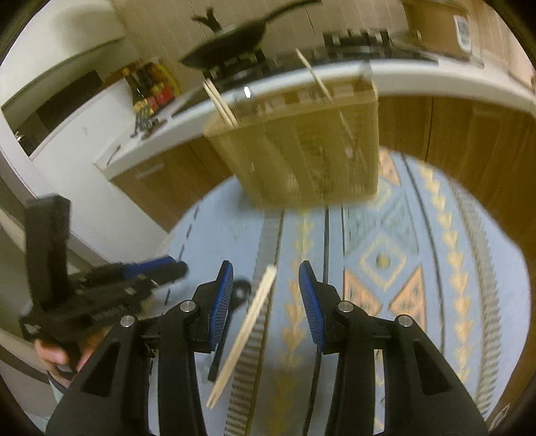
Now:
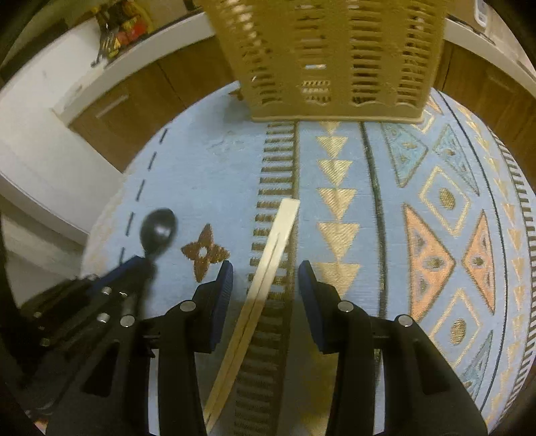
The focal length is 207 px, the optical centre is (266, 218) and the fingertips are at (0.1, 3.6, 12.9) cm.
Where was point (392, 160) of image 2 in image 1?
[343, 235]
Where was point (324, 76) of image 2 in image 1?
[294, 181]
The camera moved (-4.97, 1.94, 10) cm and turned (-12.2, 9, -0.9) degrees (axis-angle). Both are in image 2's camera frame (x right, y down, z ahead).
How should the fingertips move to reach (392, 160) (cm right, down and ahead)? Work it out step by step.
Match in image 1: (343, 235)
Lens distortion: too large to triangulate
Estimated depth ≈ 14.1 cm
Right of the camera ≈ 10.2 cm
Down from the camera ≈ -4.7 cm
From the fingertips = (right, down, depth) - fingertips = (10.2, -4.7, 14.1) - (0.1, 3.6, 12.9) = (10.1, -8.3, 1.2) cm
Would closing now pinch that exact spot? no
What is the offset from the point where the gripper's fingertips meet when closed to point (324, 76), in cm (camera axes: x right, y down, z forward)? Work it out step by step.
Match in image 1: (294, 181)
Lens distortion: too large to triangulate
Estimated depth ≈ 13.1 cm
Right of the camera ≈ 4.6 cm
Down from the camera ≈ -11.2 cm
From the fingertips = (right, down, depth) - fingertips = (4.6, -11.2, 13.1) - (0.1, 3.6, 12.9) = (4.5, -14.8, 0.2) cm
Would closing now pinch that exact spot? no
